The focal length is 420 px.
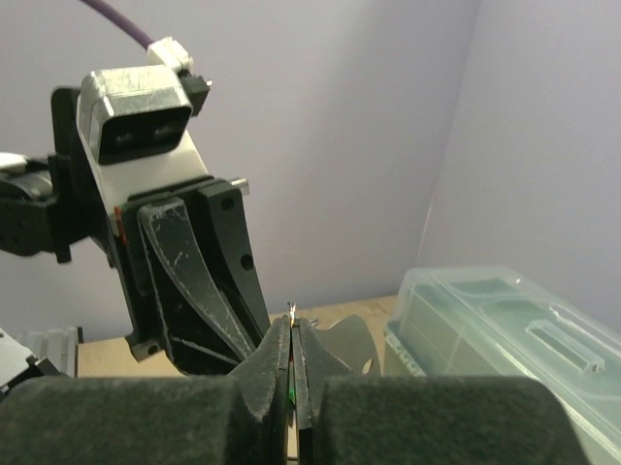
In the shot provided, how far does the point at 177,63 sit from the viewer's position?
20.5 cm

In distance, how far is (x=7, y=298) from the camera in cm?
65.5

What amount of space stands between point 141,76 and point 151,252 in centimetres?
8.2

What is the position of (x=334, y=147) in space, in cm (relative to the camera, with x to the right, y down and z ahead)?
(4.4, -16.3, 81.3)

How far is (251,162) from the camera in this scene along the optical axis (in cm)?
74.7

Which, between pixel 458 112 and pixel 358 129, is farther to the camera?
pixel 458 112

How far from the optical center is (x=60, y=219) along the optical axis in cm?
28.0

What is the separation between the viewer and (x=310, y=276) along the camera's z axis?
0.901m

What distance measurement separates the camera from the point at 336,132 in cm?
80.3

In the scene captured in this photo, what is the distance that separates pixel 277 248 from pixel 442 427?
0.810 m

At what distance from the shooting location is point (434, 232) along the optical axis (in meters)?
0.977

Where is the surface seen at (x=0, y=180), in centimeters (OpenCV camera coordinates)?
(-21.1, -3.5, 27.7)

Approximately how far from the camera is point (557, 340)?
0.487 m

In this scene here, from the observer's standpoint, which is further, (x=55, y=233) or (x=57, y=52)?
(x=57, y=52)

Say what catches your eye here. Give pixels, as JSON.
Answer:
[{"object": "tag", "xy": [346, 341]}]

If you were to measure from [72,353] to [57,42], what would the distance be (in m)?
0.469

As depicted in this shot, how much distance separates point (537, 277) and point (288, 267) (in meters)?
0.462

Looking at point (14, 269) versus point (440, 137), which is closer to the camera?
point (14, 269)
